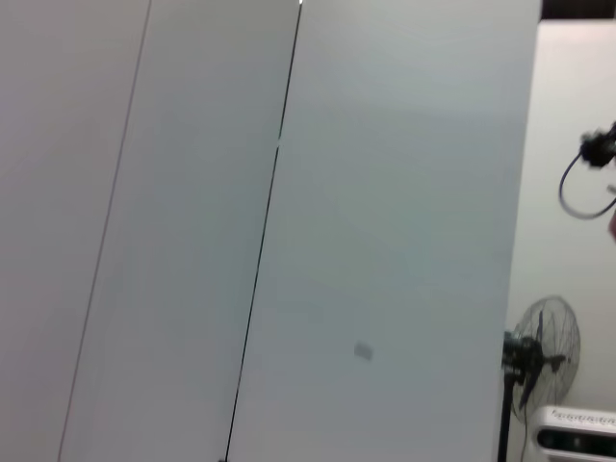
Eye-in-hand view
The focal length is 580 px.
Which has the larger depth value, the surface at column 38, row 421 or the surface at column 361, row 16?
The surface at column 361, row 16, it's more distant.
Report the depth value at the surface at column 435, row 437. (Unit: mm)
Roughly 877mm.
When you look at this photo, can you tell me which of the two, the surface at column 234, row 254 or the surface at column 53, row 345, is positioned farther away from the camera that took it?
The surface at column 234, row 254 is the farther one.
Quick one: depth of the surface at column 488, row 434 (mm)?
Around 857mm.
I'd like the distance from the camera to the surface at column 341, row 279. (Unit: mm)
The camera is 957mm from the surface at column 341, row 279.
